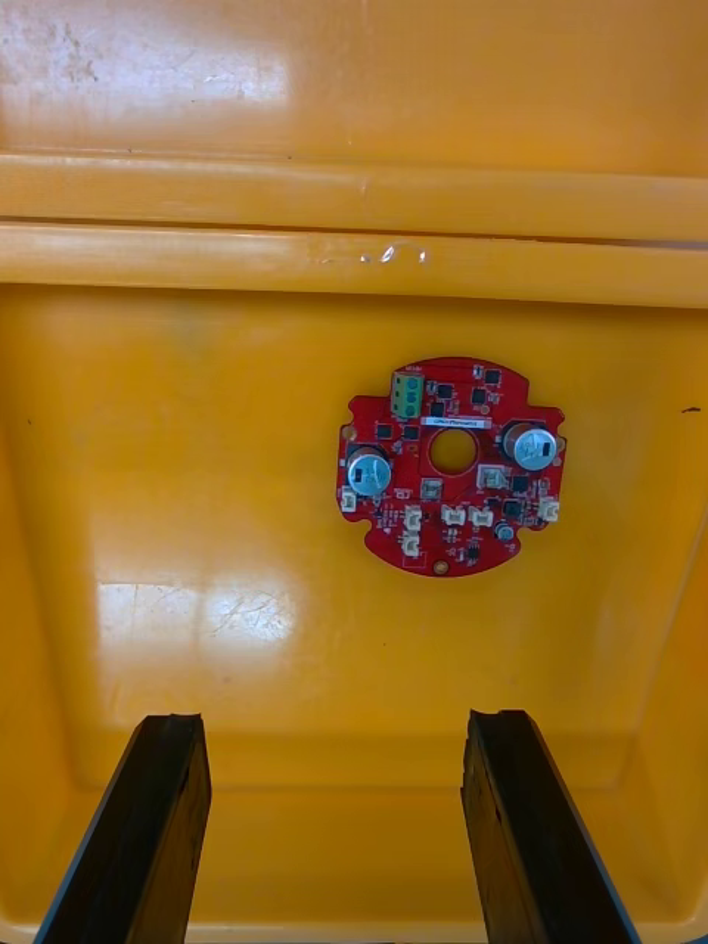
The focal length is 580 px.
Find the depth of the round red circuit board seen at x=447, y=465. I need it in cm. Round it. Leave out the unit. 23
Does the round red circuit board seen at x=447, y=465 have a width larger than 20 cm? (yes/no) no
